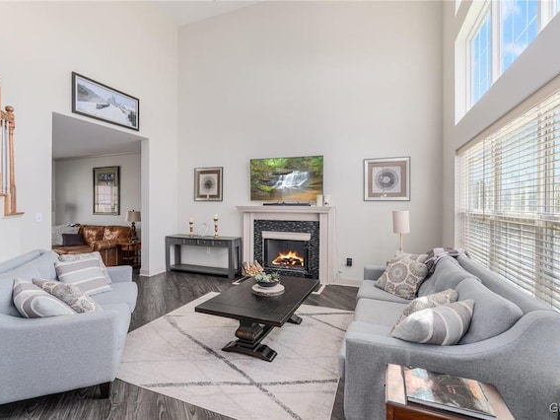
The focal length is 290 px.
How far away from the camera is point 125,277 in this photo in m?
3.17

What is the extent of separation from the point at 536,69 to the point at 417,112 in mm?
2959

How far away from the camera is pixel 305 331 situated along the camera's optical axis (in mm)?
3049

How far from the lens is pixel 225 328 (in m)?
3.06

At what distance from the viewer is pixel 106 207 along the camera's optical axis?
7.13 metres

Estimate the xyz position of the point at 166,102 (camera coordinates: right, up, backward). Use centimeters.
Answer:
(-228, 215, -574)

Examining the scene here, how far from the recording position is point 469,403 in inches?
46.4

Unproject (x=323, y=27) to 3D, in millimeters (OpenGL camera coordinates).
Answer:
(740, 3128, -5029)

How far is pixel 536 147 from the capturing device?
1932mm

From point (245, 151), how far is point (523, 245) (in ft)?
14.2

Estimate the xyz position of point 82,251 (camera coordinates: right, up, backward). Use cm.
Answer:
(-399, -84, -573)

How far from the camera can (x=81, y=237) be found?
21.0 feet

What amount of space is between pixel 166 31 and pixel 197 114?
1.75 metres

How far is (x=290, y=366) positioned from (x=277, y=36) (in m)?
5.30

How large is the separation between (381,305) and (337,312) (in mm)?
1010

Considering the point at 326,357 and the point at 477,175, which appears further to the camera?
the point at 477,175

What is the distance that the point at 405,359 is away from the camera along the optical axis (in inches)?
61.3

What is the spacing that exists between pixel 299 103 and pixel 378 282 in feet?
11.1

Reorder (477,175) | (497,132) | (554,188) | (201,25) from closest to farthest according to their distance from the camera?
1. (554,188)
2. (497,132)
3. (477,175)
4. (201,25)

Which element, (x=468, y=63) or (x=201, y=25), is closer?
(x=468, y=63)

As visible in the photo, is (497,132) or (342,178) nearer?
(497,132)

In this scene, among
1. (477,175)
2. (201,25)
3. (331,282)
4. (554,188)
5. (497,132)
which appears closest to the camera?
(554,188)

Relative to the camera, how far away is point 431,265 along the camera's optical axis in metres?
3.02
